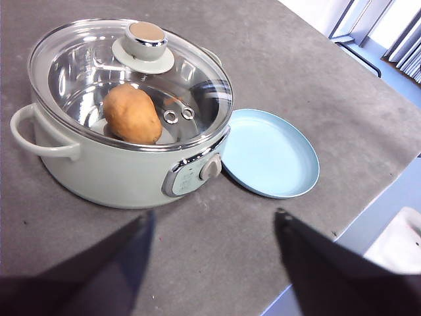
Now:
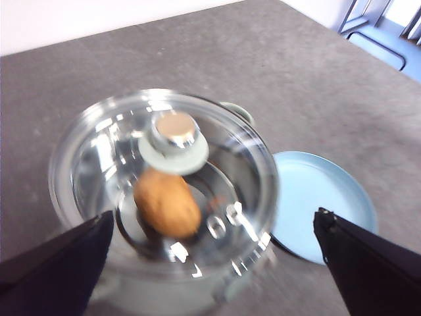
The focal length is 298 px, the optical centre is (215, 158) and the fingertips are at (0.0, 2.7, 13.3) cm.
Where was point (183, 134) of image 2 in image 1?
[152, 39]
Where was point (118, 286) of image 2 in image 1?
[79, 153]
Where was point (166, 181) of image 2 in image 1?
[134, 94]
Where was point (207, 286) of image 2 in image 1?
[155, 167]
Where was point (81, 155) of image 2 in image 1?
[61, 56]
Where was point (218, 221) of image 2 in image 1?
[172, 112]
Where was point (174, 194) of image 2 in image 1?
[140, 104]
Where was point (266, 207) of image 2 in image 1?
[219, 122]
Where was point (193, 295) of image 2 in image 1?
[143, 177]
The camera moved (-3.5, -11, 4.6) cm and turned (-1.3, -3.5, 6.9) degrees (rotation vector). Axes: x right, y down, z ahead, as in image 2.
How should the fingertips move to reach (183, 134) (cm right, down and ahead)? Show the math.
Match in image 1: (152, 39)
Lens distortion: small
With the camera's turn undone = (152, 39) rotated by (1.3, 3.5, -6.9) degrees = (156, 40)
Shift in y = 40 - 134 = -94 px
Pixels from centre = 40 - 158 = -118 px
Depth = (focal length * move down - pixels from centre * move ahead) / shift = (298 * (-11) - (-118) * 4.6) / (-94) = (-3278 - (-542.8)) / (-94) = -2735.2 / (-94) = 29.1 cm
Right of the camera = (x - centre x) * depth / focal length = (183 - 215) * 29.1 / 298 = -3.1 cm
Down from the camera = (y - centre y) * depth / focal length = (134 - 158) * 29.1 / 298 = -2.3 cm
Offset = (right, down, depth) - fingertips = (-3.1, -2.3, 29.1) - (0.0, 2.7, 13.3) = (-3.1, -5.0, 15.8) cm
Would closing now pinch that exact spot? no
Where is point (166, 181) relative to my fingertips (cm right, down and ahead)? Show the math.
Match in image 1: (134, 94)
Lens distortion: small
With the camera's turn undone = (134, 94) rotated by (1.3, 3.5, -6.9) degrees = (145, 97)
Shift in y = 97 - 181 = -84 px
Pixels from centre = 97 - 158 = -61 px
Depth = (focal length * move down - pixels from centre * move ahead) / shift = (298 * (-11) - (-61) * 4.6) / (-84) = (-3278 - (-280.6)) / (-84) = -2997.4 / (-84) = 35.7 cm
Right of the camera = (x - centre x) * depth / focal length = (166 - 215) * 35.7 / 298 = -5.9 cm
Down from the camera = (y - centre y) * depth / focal length = (181 - 158) * 35.7 / 298 = 2.8 cm
Offset = (right, down, depth) - fingertips = (-5.9, 2.8, 35.7) - (0.0, 2.7, 13.3) = (-5.9, 0.1, 22.4) cm
Would closing now pinch that exact spot? no
